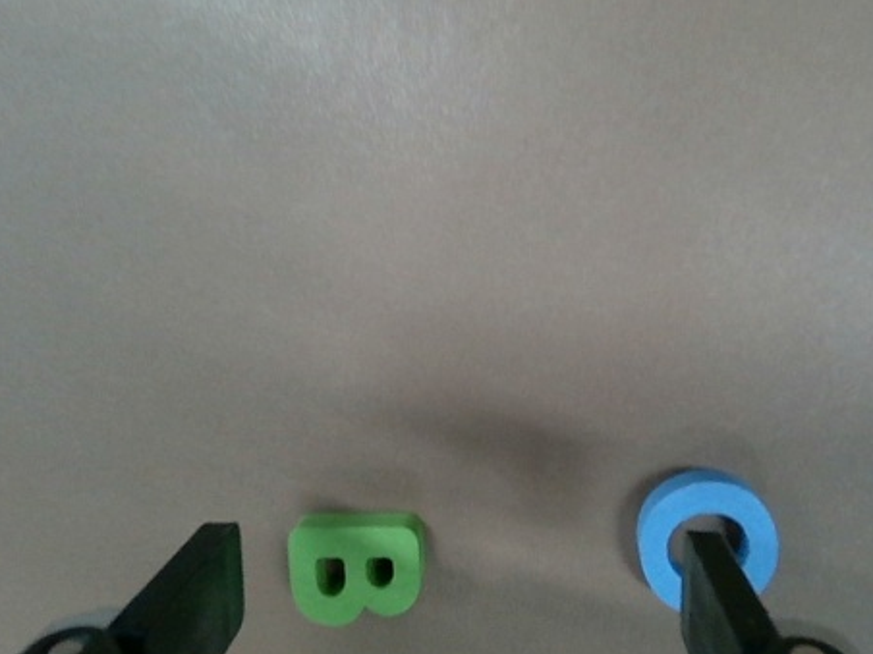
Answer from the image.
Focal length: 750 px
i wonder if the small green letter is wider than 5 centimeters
Nope

